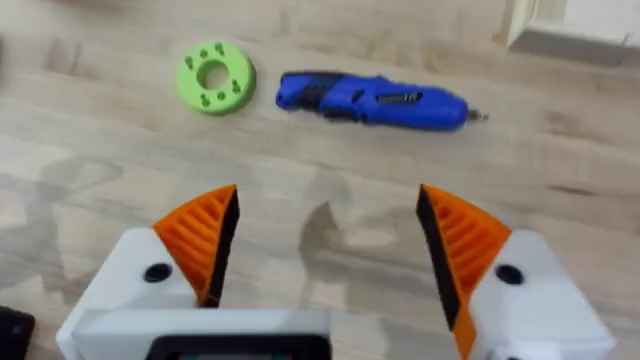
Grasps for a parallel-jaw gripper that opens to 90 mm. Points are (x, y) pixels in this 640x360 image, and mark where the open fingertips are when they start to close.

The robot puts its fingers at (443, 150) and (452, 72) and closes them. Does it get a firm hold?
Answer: No

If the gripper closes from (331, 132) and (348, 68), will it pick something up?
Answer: Yes

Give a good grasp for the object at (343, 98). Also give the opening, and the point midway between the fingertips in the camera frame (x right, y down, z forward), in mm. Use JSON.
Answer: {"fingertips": [[364, 133], [375, 70]], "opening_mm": 73, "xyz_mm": [51, -82, 409]}

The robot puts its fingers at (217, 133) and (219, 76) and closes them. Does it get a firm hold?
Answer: Yes

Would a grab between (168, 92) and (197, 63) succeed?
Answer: No

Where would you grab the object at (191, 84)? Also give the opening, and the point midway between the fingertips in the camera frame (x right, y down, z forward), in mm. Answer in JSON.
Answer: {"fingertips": [[187, 112], [217, 83]], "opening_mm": 50, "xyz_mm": [-146, -92, 437]}

